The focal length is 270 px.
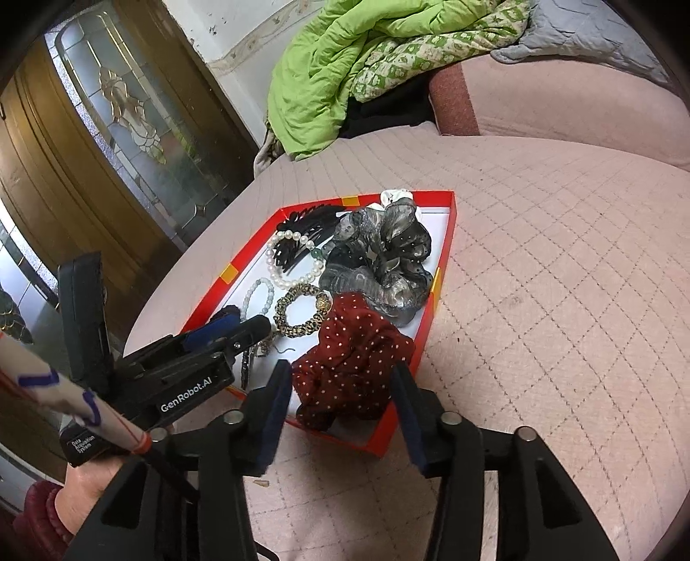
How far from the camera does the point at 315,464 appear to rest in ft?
0.52

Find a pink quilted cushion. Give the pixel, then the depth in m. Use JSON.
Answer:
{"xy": [561, 302], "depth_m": 0.158}

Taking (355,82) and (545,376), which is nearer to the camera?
(545,376)

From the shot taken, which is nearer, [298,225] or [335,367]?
[335,367]

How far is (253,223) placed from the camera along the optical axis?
490 millimetres

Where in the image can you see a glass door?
(120, 142)

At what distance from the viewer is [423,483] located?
0.12 metres

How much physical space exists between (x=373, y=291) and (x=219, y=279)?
231 mm

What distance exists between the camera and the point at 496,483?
104 mm

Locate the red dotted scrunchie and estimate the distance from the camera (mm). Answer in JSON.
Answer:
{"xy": [354, 362], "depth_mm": 158}

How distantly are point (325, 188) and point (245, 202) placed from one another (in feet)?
0.90

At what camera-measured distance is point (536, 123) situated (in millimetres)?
334

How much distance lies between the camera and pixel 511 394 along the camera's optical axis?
138 mm

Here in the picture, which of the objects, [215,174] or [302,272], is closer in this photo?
[302,272]

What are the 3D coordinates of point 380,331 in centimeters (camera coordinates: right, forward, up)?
(2.3, 15.6, -2.0)

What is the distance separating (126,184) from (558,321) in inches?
45.52

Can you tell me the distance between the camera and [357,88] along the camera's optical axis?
1.698ft

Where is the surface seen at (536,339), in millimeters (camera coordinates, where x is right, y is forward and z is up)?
(143, 153, -30)

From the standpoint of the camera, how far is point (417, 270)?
0.639ft

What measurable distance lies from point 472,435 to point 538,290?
0.17 metres
